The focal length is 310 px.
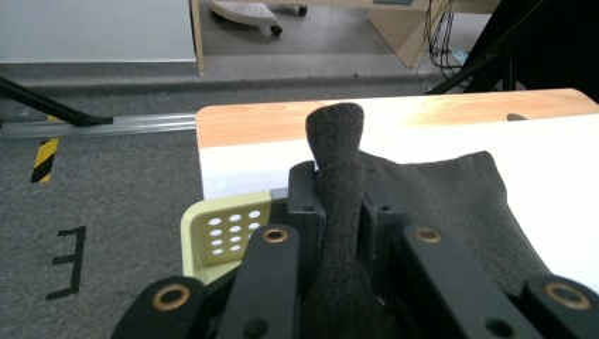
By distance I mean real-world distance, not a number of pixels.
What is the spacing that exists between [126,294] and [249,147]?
687mm

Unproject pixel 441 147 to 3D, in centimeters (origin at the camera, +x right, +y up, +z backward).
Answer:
(20.2, 3.2, -43.6)

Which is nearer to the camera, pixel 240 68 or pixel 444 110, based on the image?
pixel 444 110

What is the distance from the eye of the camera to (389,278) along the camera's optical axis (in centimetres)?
8.2

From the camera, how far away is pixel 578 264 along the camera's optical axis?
0.347 m

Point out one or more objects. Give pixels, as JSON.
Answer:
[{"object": "cloth", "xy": [437, 202]}]

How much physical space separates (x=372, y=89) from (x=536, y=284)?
1596mm

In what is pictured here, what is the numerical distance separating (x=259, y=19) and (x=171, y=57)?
0.572 m

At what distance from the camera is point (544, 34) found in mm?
1309

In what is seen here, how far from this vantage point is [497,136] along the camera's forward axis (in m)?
0.476

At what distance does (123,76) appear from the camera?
1.290 meters

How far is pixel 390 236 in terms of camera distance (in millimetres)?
82

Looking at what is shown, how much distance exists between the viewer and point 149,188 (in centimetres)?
100.7

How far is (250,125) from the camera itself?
1.397 ft

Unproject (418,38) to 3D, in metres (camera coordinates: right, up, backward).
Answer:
(0.644, 0.710, -1.653)

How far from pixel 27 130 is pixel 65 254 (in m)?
0.531

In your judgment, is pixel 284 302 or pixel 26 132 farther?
pixel 26 132
